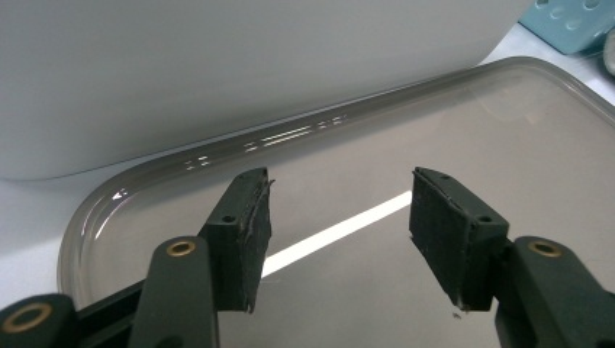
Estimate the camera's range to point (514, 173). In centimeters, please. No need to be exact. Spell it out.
seventeen centimetres

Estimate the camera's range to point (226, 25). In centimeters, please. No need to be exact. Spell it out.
ten centimetres

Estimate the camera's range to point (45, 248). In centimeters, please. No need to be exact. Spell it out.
eleven centimetres

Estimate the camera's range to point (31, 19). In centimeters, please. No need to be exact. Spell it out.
eight centimetres

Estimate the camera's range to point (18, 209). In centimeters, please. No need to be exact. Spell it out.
twelve centimetres

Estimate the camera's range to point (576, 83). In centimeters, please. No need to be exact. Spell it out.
twenty-three centimetres

